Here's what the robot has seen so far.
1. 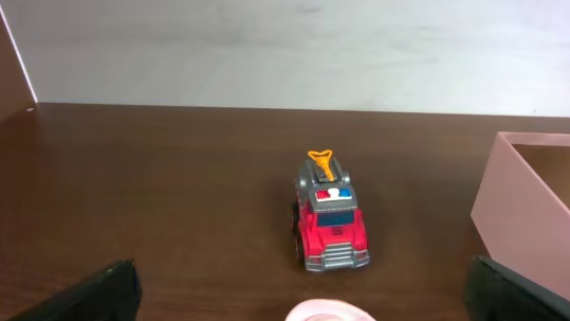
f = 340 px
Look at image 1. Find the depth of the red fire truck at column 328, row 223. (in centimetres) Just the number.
29.6
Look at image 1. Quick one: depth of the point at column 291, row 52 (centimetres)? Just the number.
57.6
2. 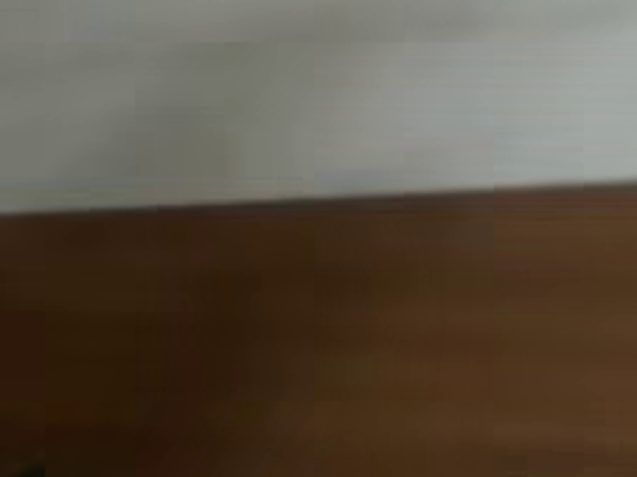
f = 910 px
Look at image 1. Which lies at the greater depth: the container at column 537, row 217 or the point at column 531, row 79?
point at column 531, row 79
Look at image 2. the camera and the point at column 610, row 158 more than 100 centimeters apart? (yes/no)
no
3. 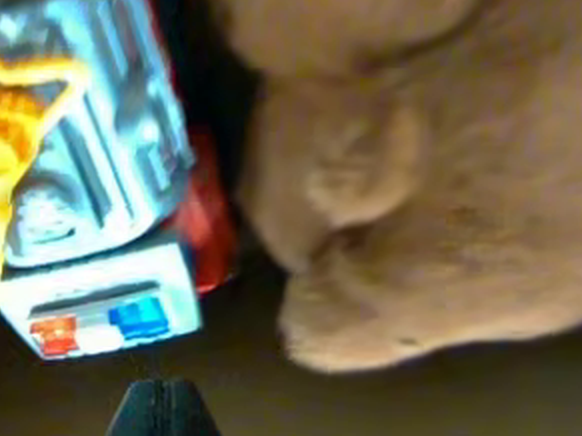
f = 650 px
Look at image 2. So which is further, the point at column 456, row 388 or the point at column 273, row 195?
point at column 273, row 195
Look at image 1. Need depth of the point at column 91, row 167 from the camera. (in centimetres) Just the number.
46.7
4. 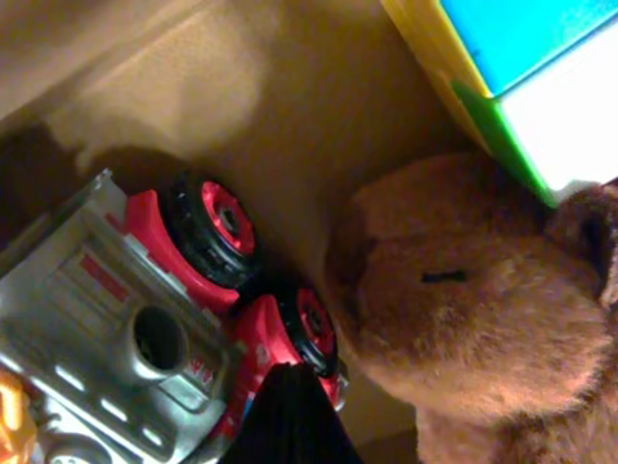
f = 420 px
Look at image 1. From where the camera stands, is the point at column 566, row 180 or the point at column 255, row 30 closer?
point at column 566, row 180
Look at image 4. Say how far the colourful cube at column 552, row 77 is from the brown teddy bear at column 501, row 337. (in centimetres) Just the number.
4.2
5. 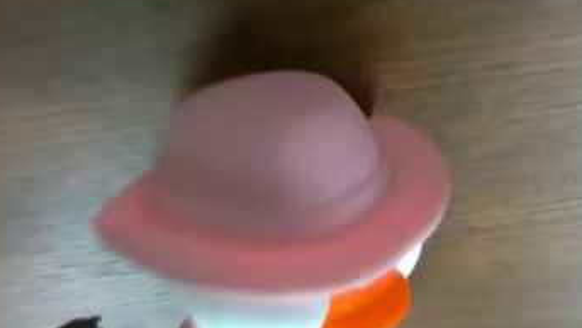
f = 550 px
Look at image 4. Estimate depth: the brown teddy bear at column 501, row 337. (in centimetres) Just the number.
7.3
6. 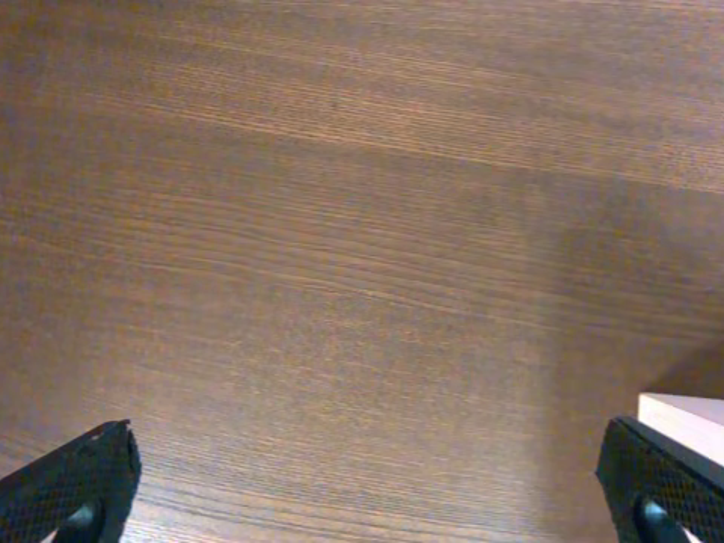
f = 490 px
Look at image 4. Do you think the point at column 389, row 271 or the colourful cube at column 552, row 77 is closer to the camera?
colourful cube at column 552, row 77
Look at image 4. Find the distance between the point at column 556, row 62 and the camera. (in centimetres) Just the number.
6.1
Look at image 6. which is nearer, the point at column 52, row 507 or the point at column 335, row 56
point at column 52, row 507
